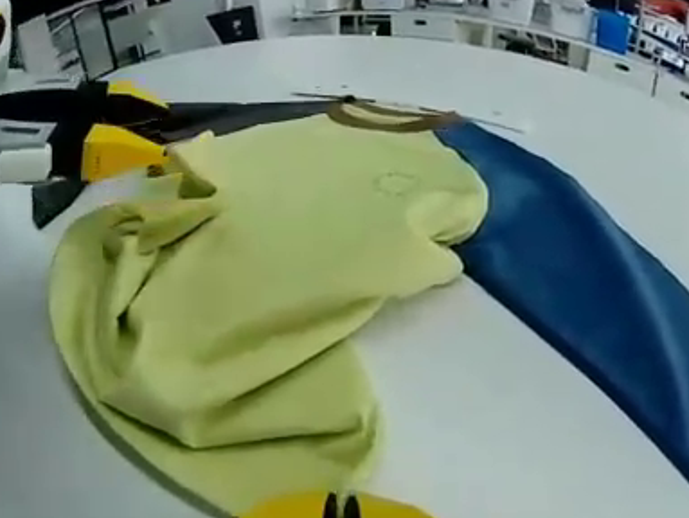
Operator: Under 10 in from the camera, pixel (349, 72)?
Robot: no
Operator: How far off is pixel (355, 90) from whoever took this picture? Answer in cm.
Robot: Depth: 45.7 cm.
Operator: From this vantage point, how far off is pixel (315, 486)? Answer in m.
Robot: Pixel (315, 486) sits about 0.111 m away.
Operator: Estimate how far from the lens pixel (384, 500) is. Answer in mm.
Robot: 90 mm, roughly.
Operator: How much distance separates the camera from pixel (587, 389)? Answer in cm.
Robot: Roughly 13.2 cm.
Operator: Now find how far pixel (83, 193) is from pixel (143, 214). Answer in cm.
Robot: Looks like 19.1 cm.
